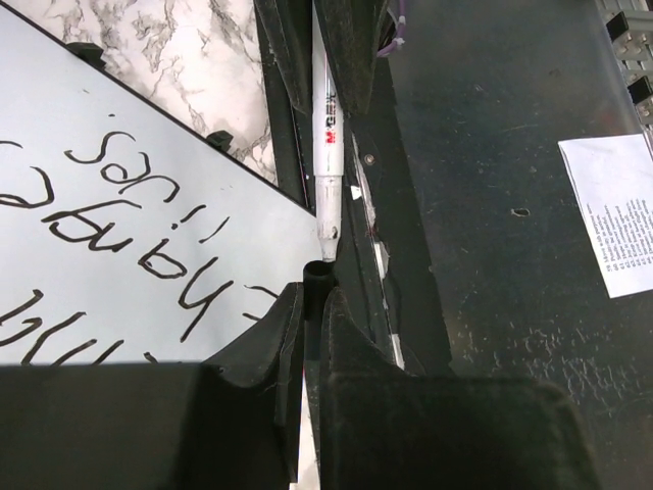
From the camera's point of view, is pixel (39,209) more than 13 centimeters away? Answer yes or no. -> Yes
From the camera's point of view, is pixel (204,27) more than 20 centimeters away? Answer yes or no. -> Yes
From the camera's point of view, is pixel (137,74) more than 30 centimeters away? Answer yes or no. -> Yes
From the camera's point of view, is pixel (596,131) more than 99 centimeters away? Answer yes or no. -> No
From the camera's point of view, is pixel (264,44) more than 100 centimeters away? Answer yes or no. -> No
